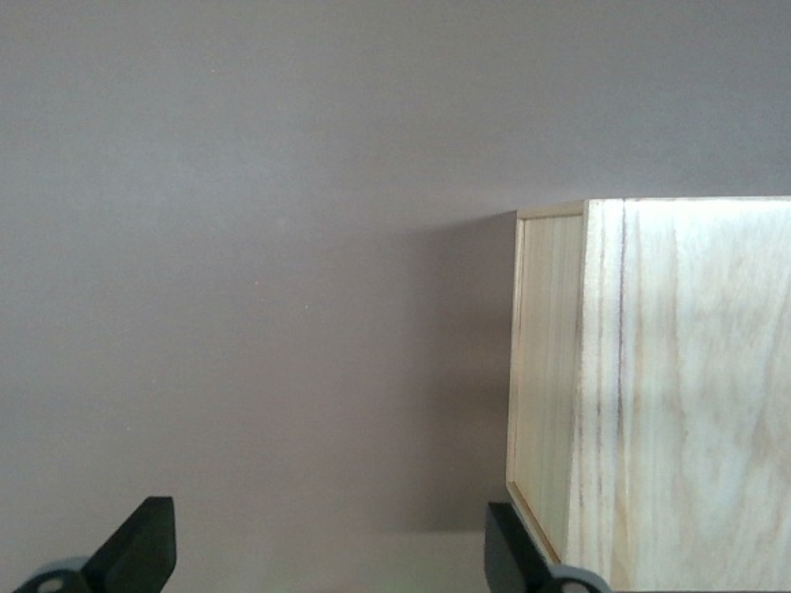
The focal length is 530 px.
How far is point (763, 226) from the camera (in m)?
0.410
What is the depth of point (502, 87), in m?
0.593
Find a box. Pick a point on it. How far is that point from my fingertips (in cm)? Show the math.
Where the fingertips would meet: pixel (331, 532), depth ≈ 16.4 cm
Box: pixel (660, 396), depth ≈ 43.5 cm
Forward = object depth - fingertip depth = 43.5 - 16.4 = 27.1 cm
Right of the fingertips ≈ 25.6 cm
Down from the fingertips ≈ -1.0 cm
Distance = sqrt(forward^2 + right^2 + down^2) = sqrt(27.1^2 + 25.6^2 + (-1.0)^2) = 37.3 cm
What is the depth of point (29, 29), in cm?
58.9
